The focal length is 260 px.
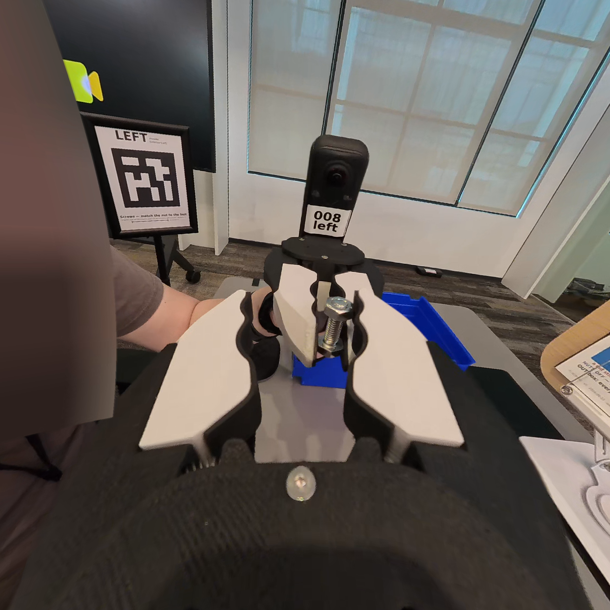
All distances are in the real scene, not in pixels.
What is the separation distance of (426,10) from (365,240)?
6.102 feet

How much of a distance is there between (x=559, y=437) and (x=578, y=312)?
337.3 cm

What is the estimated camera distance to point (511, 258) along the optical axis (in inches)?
119.29

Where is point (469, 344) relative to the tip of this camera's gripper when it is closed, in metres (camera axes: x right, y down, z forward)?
(0.408, 0.105, 0.490)

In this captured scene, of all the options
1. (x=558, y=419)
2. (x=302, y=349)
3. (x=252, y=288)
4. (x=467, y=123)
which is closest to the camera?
(x=302, y=349)

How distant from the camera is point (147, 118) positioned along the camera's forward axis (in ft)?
3.733

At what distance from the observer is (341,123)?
243.4 cm

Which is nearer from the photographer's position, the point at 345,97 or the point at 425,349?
the point at 425,349

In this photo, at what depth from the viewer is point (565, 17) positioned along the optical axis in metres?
2.047

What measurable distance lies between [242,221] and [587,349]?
2890 mm

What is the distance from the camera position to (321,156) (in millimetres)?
191

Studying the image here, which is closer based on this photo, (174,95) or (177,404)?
(177,404)

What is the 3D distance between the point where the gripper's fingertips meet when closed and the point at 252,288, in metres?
0.594

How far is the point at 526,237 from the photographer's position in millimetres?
2897

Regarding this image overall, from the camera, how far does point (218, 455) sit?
0.068 metres

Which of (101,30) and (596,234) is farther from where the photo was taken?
(596,234)

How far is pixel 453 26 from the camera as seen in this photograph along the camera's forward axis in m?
2.087

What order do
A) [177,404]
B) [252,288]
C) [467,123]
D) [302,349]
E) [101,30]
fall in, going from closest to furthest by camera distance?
1. [177,404]
2. [302,349]
3. [252,288]
4. [101,30]
5. [467,123]

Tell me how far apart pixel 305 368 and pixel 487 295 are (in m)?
3.059

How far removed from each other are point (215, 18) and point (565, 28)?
9.080 ft

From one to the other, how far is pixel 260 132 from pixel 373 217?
1.420 m

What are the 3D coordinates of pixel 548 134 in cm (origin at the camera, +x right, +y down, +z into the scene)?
(232.7, -162.8, 244.9)

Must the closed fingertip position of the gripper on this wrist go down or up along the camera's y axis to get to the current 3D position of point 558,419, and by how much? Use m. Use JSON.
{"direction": "down", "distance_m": 0.218}

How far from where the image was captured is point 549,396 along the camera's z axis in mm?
518

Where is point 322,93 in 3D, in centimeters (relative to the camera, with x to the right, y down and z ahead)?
(15.7, -191.1, 231.7)

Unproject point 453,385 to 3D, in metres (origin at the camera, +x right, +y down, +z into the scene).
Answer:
(0.044, 0.024, 0.076)

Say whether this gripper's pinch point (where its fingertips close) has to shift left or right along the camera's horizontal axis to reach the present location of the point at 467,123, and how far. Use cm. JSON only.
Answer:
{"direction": "right", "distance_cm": 154.0}
